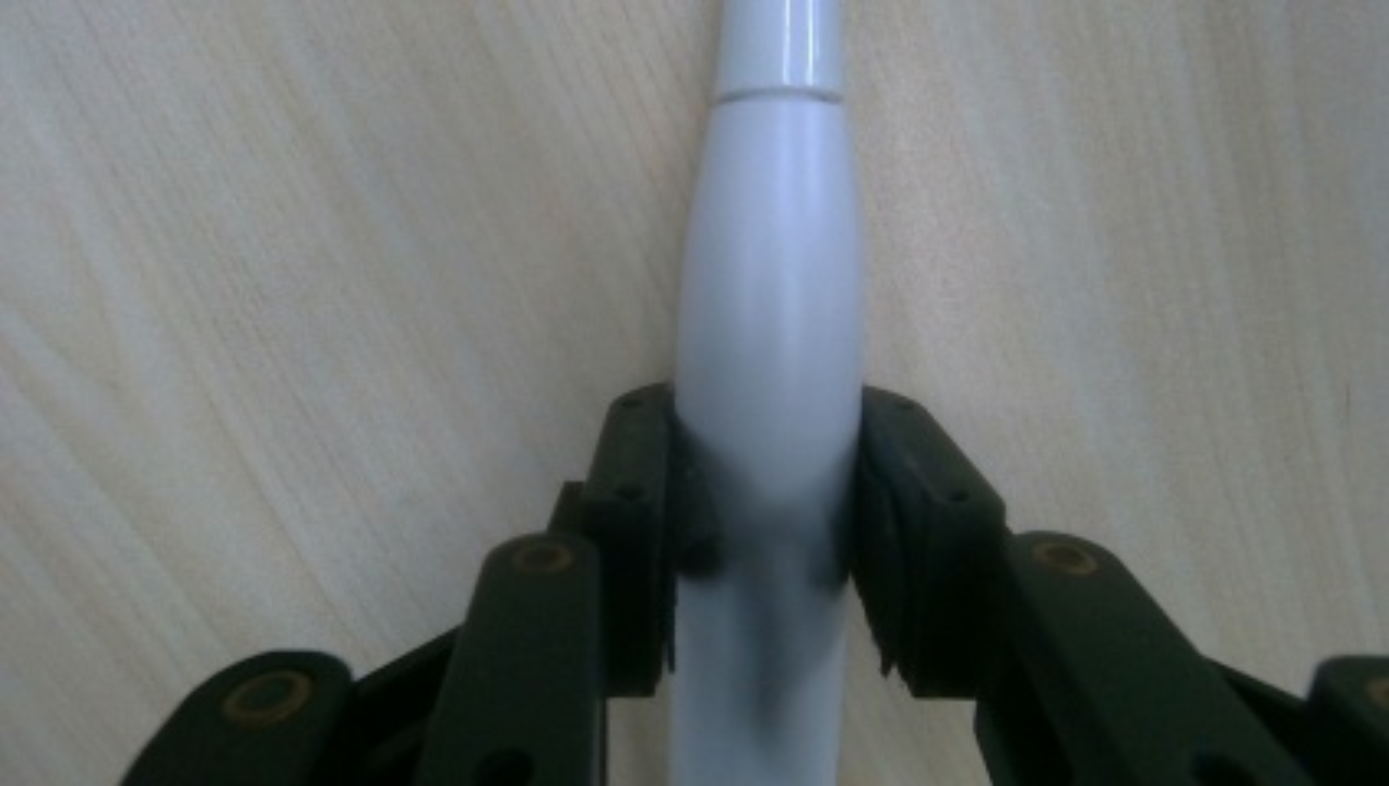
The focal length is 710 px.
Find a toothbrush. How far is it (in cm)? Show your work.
Location: (768, 355)
Opposite edges: (676, 392), (859, 394)
Span in pixels = sqrt((859 - 676)**2 + (394 - 392)**2) = 183 px
True span ~ 2.2 cm
Depth = focal length * true span / span in pixels = 710 * 2.2 / 183 = 8.5 cm
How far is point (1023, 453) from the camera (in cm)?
11.8
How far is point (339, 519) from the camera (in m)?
0.116
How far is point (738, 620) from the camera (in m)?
0.088
